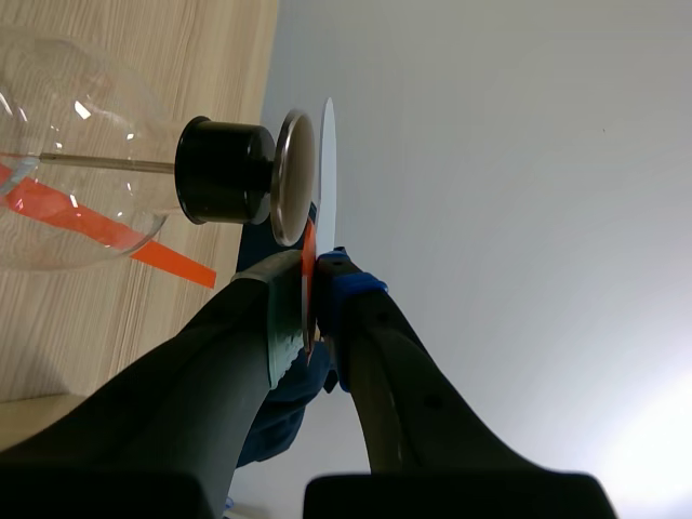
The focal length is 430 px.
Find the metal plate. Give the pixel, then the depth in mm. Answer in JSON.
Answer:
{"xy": [290, 176], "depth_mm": 145}

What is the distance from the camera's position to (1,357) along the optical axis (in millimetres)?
212

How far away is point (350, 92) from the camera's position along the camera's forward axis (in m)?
0.720

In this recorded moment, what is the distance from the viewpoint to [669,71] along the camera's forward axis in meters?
0.665

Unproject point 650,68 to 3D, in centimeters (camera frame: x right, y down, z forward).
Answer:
(47.5, -30.1, 66.6)

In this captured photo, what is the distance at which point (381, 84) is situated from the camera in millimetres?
709

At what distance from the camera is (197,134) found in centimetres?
14.2

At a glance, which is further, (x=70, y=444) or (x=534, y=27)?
(x=534, y=27)

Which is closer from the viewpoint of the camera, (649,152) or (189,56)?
(189,56)

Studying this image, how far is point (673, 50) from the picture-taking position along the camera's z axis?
653 mm

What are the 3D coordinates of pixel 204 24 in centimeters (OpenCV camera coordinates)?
(-13.8, -21.8, 39.2)

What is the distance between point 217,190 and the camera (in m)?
0.144

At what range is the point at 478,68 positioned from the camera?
68.5 centimetres

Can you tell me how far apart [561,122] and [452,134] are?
0.600 ft

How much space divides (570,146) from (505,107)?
0.136 m

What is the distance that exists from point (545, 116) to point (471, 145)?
12.8cm

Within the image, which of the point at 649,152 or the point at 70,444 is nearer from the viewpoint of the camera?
the point at 70,444

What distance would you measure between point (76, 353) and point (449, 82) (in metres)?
0.650
